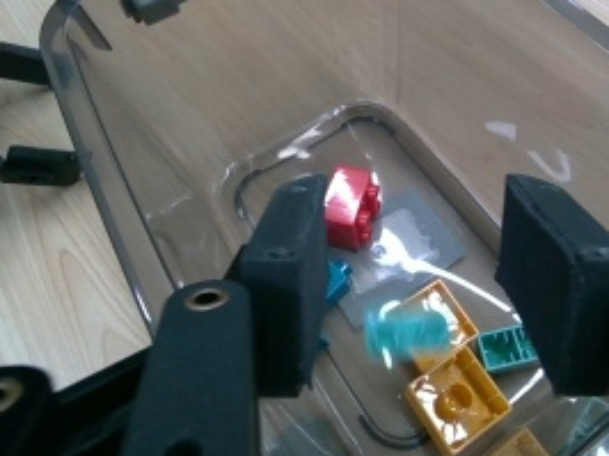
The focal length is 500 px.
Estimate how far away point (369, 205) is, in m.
0.255
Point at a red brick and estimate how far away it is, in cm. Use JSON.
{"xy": [349, 207], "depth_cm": 24.2}
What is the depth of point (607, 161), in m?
0.190
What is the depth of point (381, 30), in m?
0.282
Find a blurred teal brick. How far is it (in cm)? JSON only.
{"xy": [406, 333], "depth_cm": 23.9}
